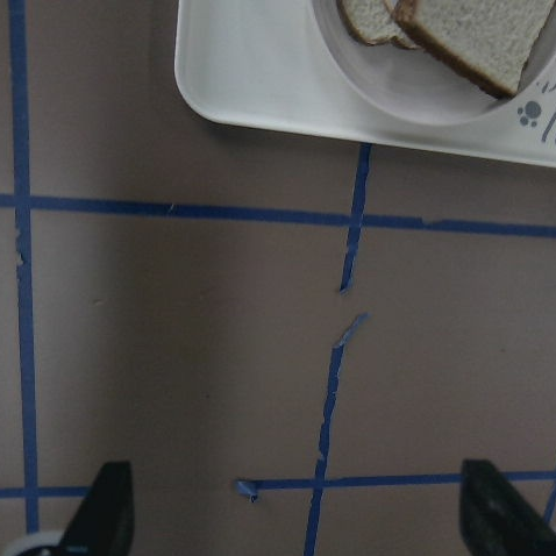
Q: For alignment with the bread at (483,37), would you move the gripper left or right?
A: right
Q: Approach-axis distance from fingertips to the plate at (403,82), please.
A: roughly 25.0 centimetres
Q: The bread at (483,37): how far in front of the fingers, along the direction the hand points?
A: roughly 21.3 centimetres
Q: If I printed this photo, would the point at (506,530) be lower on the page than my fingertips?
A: yes
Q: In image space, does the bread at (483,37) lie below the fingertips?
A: no
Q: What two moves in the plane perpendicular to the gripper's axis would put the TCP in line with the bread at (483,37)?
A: right 13.7 centimetres, up 19.3 centimetres
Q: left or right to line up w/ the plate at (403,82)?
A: right
